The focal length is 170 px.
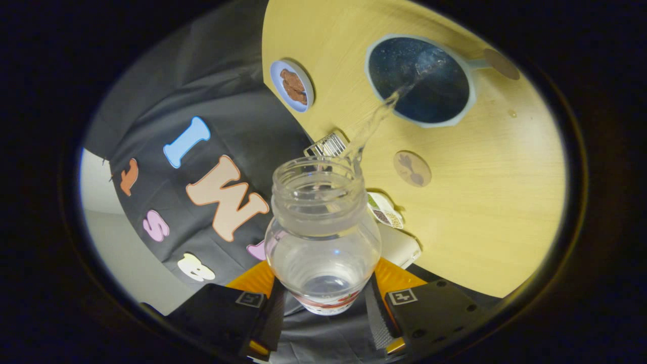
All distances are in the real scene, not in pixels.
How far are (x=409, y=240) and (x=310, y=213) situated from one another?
478 mm

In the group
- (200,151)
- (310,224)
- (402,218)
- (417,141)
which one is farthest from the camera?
(200,151)

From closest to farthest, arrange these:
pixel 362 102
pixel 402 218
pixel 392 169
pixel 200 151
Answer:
pixel 362 102 → pixel 392 169 → pixel 402 218 → pixel 200 151

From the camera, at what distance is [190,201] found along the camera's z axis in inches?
23.80

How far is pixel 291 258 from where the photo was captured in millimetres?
81

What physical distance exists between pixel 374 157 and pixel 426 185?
0.506ft

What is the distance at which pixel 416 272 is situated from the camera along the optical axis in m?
0.710

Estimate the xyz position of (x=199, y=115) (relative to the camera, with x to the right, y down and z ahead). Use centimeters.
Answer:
(-63.9, -42.0, 55.6)

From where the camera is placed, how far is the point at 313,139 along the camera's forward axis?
0.686 metres

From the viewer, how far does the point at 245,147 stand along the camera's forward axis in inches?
25.70

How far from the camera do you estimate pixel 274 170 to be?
698 mm

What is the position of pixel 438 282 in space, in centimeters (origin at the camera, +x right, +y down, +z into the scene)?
(6.5, 6.3, 6.4)

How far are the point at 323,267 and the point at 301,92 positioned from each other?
0.475m

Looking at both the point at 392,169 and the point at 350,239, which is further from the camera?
the point at 392,169

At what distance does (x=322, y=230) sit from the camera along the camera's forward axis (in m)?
0.075

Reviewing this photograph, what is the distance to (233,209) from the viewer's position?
663mm

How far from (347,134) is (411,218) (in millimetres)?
331

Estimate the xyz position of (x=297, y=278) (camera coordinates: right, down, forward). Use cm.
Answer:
(-1.7, 5.8, 7.9)

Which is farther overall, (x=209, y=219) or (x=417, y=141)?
(x=209, y=219)

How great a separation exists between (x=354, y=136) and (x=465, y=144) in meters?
0.282

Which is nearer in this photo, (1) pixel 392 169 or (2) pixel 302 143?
(1) pixel 392 169

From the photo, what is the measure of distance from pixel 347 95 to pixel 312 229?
331 millimetres

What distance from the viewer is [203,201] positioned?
24.47 inches
